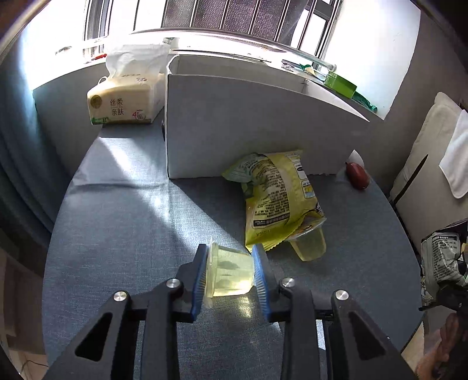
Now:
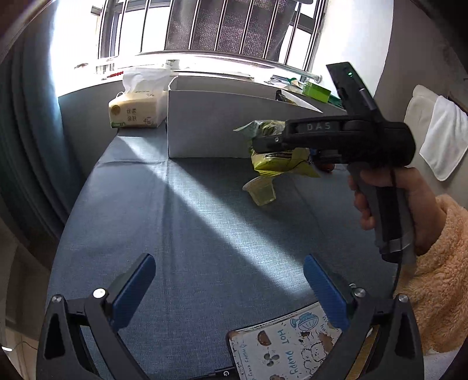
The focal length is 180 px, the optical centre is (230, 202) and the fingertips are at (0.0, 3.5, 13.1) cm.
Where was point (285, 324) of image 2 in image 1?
out of view
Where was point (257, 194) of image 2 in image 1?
[301, 246]
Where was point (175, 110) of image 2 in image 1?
[176, 104]
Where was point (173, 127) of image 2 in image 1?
[173, 129]
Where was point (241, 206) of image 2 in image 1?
[282, 263]
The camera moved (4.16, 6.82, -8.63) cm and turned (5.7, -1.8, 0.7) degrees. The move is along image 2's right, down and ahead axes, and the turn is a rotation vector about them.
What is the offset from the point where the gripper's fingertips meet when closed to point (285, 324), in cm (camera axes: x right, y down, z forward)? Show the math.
Same point in image 1: out of view, so can't triangulate
Depth ≈ 12.9 cm
Right of the camera ≈ 5.0 cm
Down from the camera ≈ 10.9 cm
From the fingertips = (right, down, depth) - fingertips = (5.0, 10.9, 12.9) - (0.0, 3.5, 13.1) = (5.0, 7.4, -0.2) cm
Between the fingers? no
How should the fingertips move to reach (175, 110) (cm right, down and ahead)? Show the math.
Same point in image 1: (176, 104)
Lens distortion: too large to triangulate
Depth ≈ 23.3 cm
Right of the camera ≈ -8.2 cm
Down from the camera ≈ -13.7 cm
From the fingertips = (right, down, depth) - fingertips = (-8.2, -13.7, 23.3) - (0.0, 3.5, 13.1) = (-8.2, -17.2, 10.2) cm
Between the fingers? no
